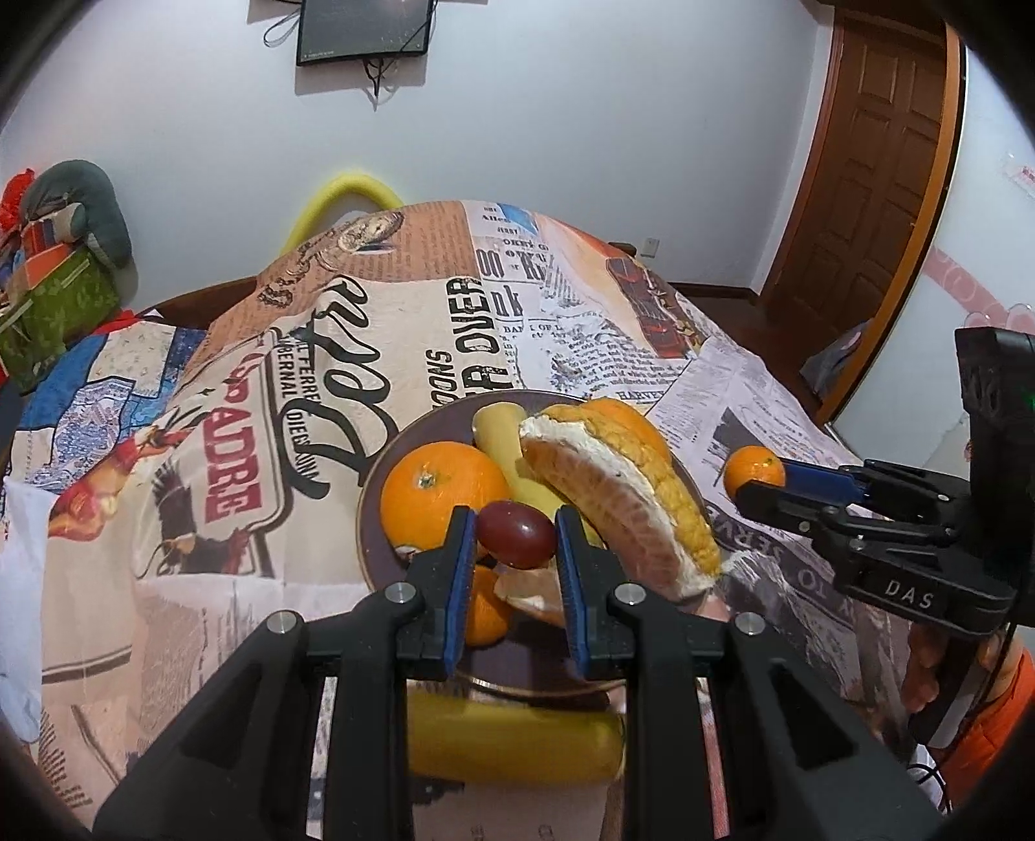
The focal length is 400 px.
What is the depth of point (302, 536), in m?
0.180
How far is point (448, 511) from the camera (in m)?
0.165
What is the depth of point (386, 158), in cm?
104.9
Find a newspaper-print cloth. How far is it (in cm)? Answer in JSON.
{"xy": [224, 521], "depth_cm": 17.2}
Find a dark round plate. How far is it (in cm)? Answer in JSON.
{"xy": [530, 664], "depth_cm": 15.1}
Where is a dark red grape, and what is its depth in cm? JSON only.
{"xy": [519, 535], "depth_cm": 11.2}
